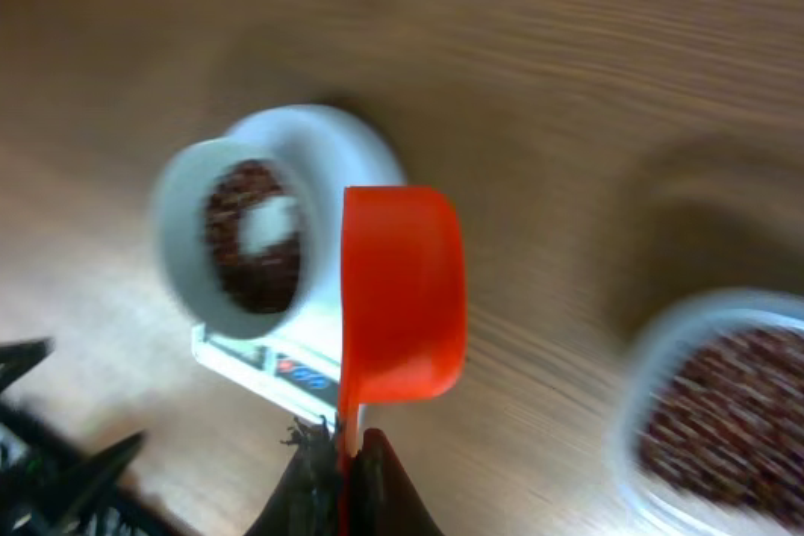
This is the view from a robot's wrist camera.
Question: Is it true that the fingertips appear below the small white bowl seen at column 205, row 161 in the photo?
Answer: Yes.

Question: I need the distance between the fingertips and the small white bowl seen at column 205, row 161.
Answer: Approximately 25.4 cm.

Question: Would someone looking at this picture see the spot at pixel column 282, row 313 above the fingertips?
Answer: Yes.

